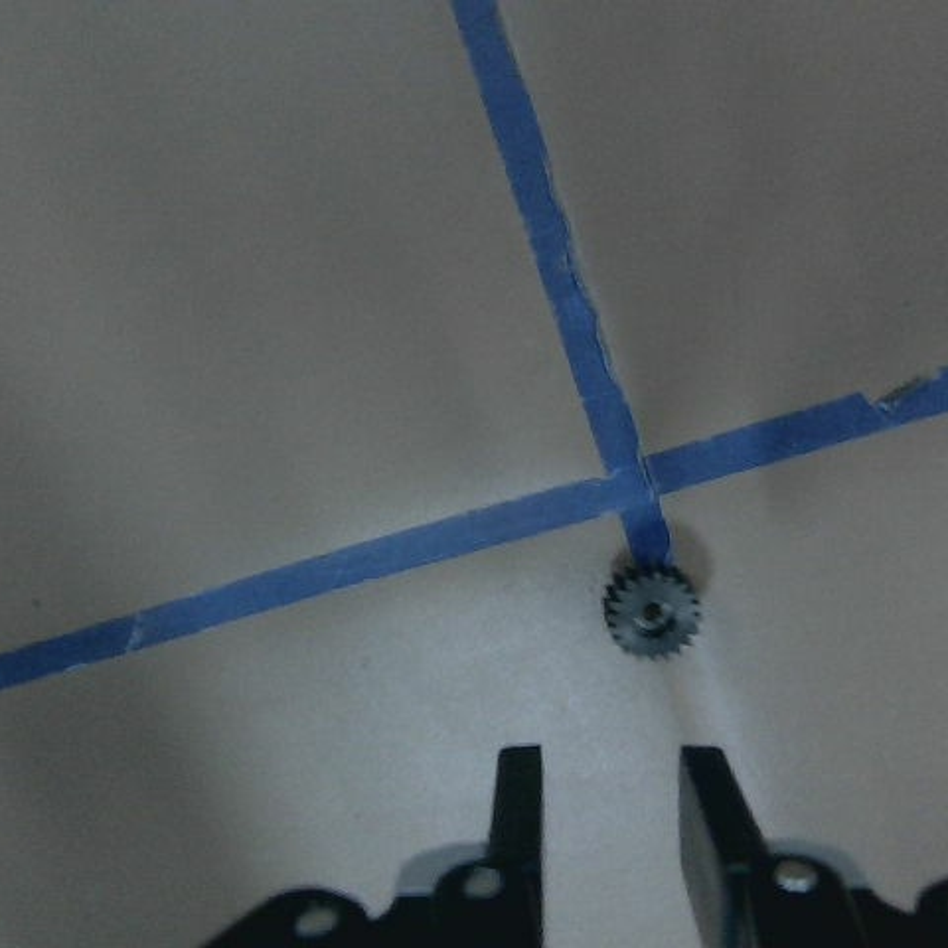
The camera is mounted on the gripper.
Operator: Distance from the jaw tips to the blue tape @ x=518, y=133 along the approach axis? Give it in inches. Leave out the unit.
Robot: 2.0
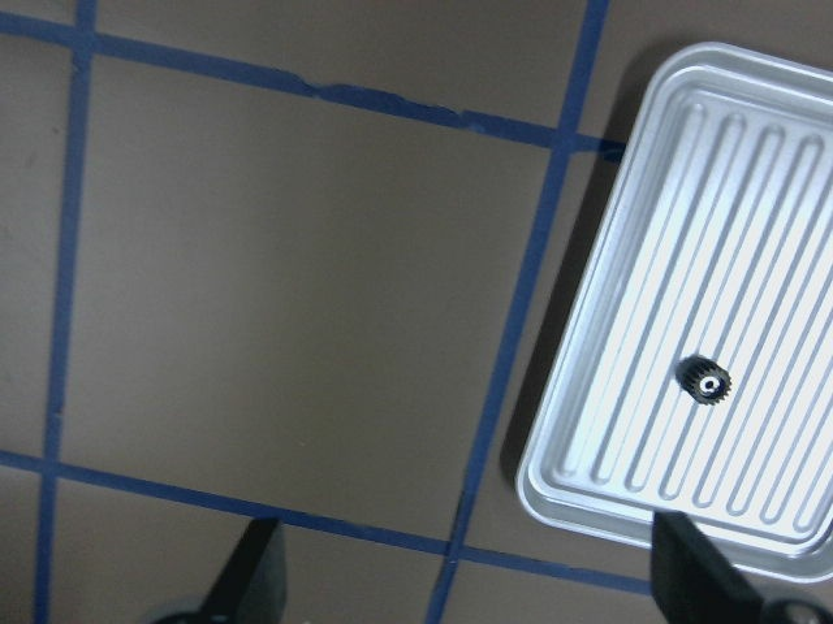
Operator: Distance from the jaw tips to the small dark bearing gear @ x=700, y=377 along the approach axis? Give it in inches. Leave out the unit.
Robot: 6.1
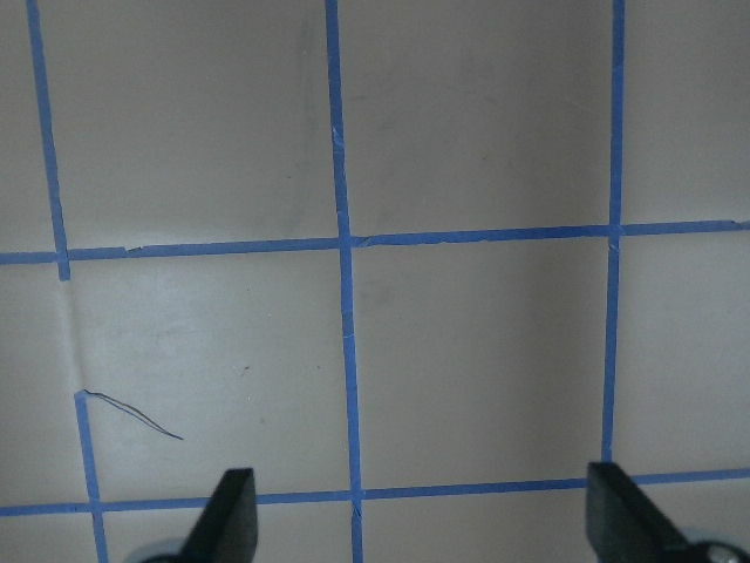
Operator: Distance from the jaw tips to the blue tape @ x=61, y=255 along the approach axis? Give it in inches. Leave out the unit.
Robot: 12.4
